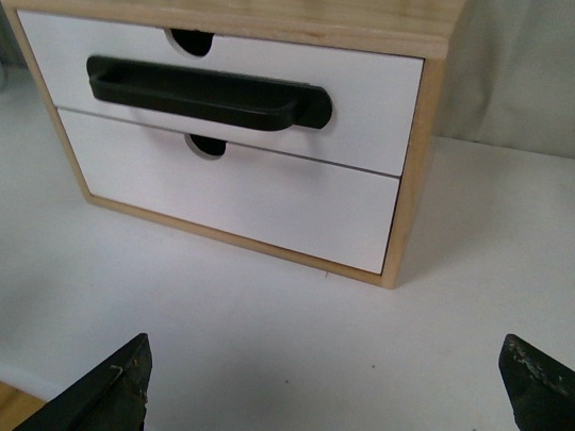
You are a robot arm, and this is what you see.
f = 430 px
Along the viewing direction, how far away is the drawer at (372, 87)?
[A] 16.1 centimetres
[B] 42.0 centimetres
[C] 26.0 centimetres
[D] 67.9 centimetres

C

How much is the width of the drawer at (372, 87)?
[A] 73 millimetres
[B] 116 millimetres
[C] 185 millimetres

A

